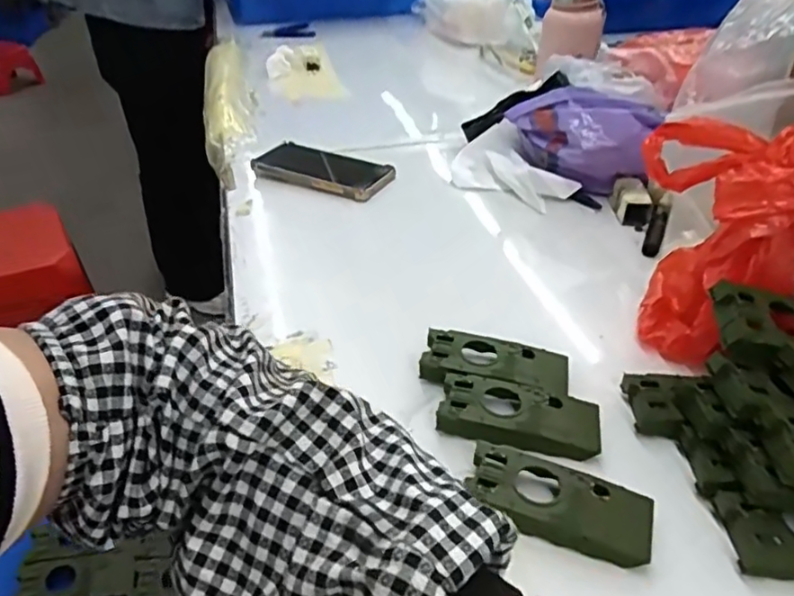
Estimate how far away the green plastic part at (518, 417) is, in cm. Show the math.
Edges: (441, 401), (601, 432)
Actual size ≈ 10.8 cm
Size in the image = sqrt((601 - 441)^2 + (432 - 401)^2) = 163 px
Focal length ≈ 620 px
Depth = focal length * actual size / size in the image = 620 * 10.8 / 163 = 41.1 cm
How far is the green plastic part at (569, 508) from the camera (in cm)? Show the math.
Edges: (465, 479), (652, 544)
Actual size ≈ 11.4 cm
Size in the image = sqrt((652 - 465)^2 + (544 - 479)^2) = 198 px
Depth = focal length * actual size / size in the image = 620 * 11.4 / 198 = 35.7 cm
